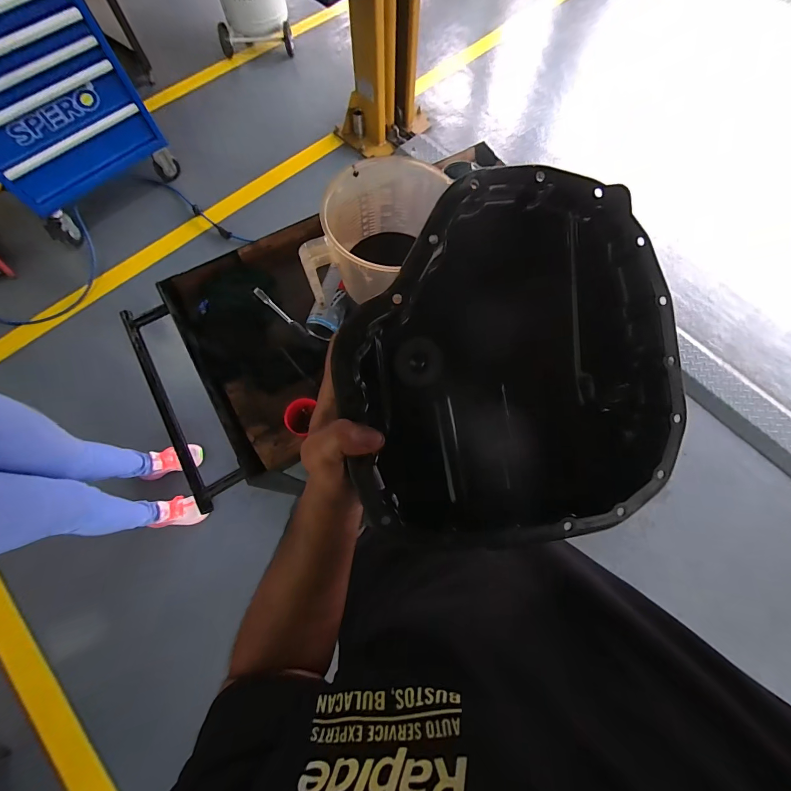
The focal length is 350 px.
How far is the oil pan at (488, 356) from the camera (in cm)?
29.3
